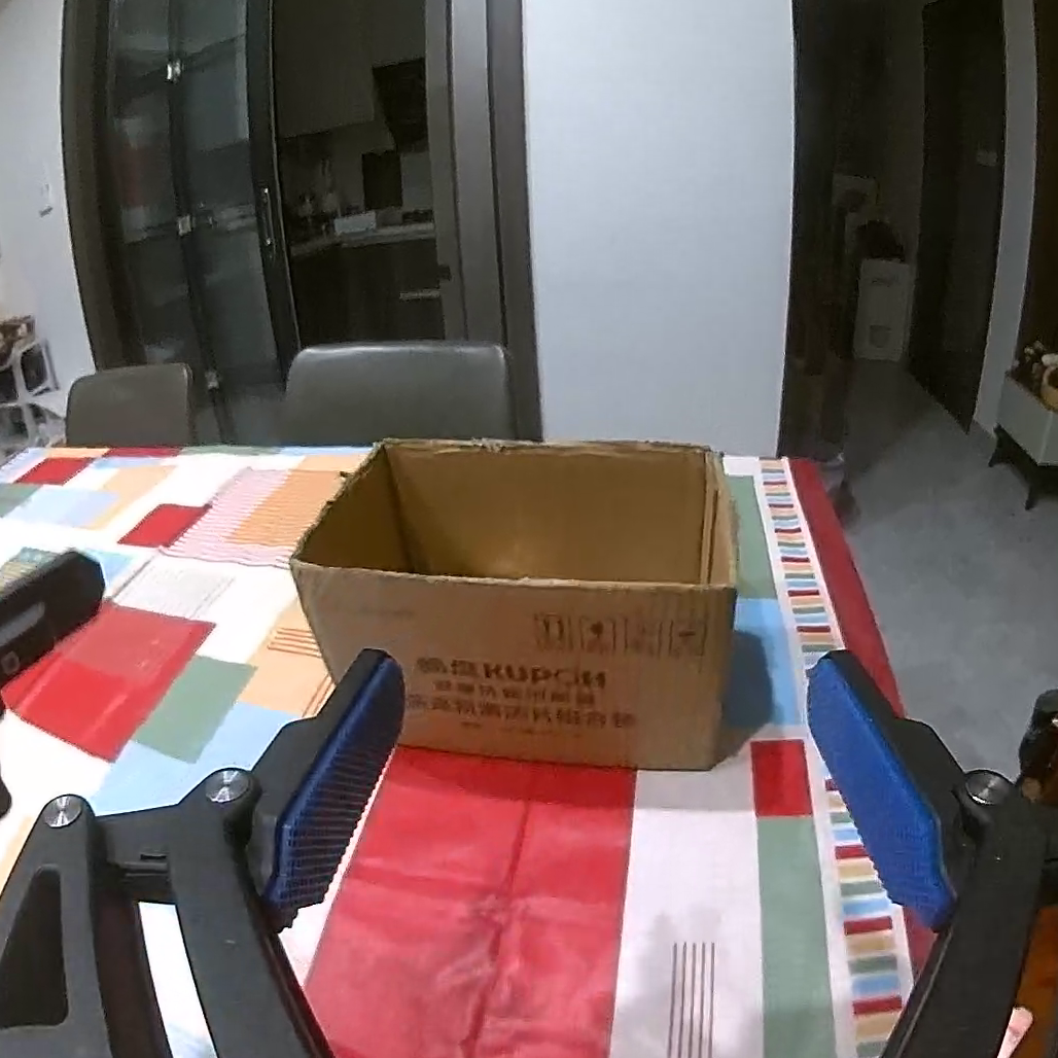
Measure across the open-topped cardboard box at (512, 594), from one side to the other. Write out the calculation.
Actual size: about 20.6 cm
Opposite edges: (511, 758), (514, 441)
Size in the image = sqrt((514 - 511)^2 + (758 - 441)^2) = 317 px
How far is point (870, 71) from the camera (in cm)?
291.5
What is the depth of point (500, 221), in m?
1.421
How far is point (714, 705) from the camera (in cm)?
32.3
